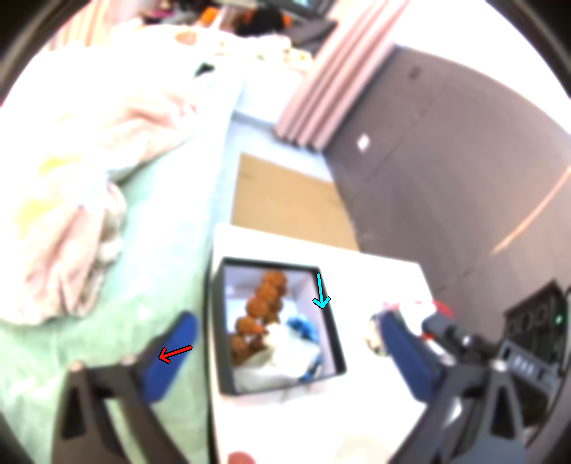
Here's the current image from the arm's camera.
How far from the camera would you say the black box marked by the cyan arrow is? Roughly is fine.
roughly 0.21 meters
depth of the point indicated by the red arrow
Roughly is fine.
roughly 0.07 meters
